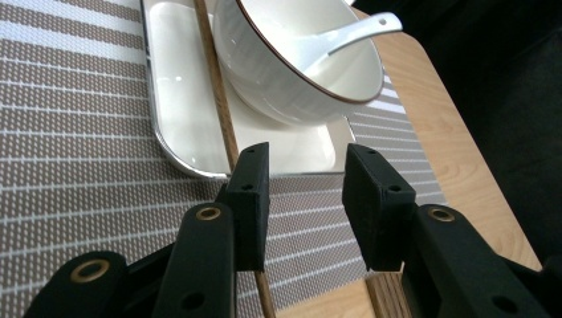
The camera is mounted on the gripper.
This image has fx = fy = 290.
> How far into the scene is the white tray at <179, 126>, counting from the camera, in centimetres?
16.5
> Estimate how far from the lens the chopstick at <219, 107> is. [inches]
6.3
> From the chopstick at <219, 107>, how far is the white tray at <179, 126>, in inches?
1.0
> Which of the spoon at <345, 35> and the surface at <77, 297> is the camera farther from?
spoon at <345, 35>
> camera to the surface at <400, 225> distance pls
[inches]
3.0
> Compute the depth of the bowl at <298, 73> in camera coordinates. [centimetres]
13.8
